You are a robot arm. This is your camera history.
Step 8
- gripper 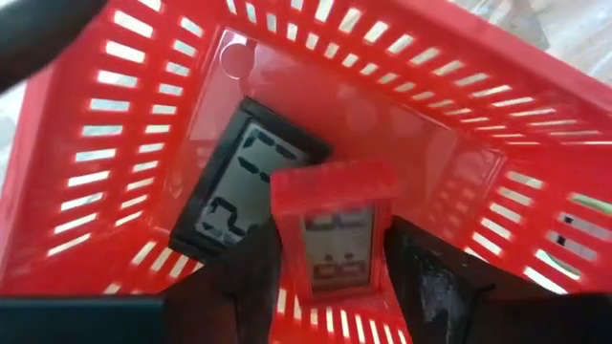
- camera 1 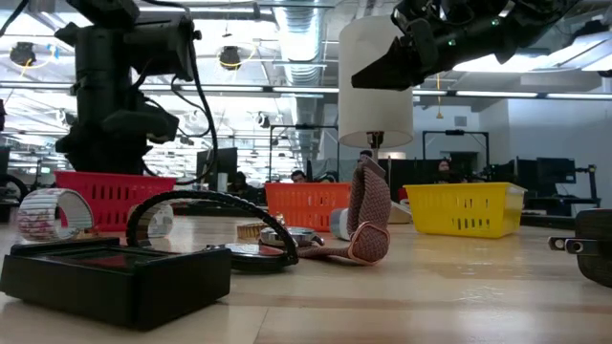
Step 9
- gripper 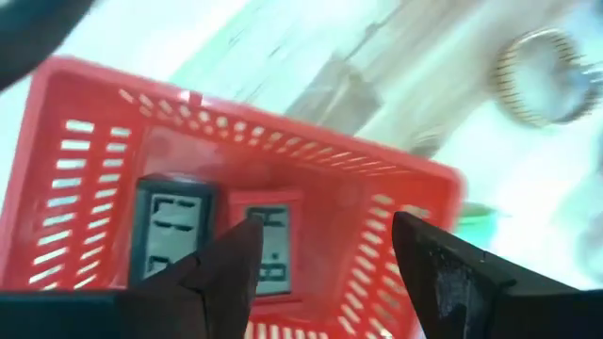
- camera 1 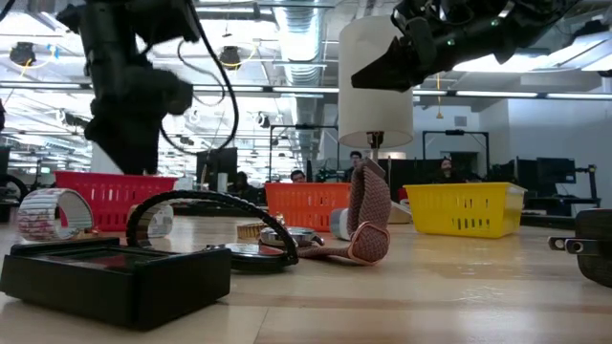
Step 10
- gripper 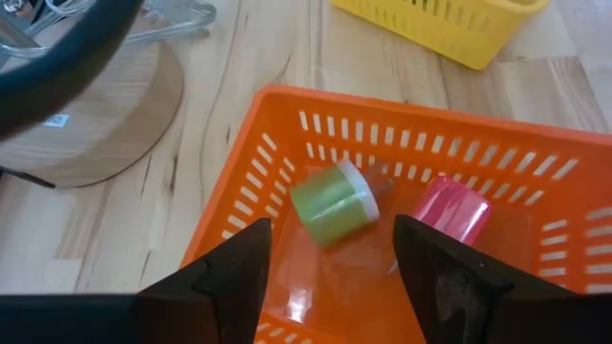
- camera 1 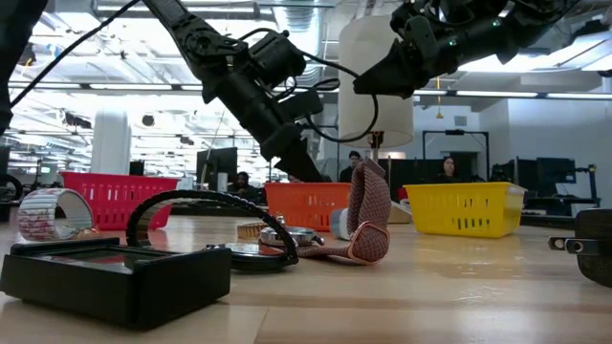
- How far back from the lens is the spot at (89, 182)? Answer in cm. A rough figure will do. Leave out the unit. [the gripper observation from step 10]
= 21
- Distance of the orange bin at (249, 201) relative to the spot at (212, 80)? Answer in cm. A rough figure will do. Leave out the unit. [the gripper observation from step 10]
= 13
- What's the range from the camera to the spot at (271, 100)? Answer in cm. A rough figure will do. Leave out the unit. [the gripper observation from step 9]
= 16
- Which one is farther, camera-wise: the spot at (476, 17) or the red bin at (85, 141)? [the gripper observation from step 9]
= spot at (476, 17)
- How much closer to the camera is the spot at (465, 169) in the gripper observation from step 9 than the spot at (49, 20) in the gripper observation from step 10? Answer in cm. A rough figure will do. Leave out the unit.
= 6
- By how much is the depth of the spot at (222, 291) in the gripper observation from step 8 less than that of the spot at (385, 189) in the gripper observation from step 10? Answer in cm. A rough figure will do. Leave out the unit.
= 11
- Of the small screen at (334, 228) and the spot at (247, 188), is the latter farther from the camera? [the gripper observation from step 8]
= Yes
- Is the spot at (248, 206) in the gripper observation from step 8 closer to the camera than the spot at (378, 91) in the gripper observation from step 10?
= Yes
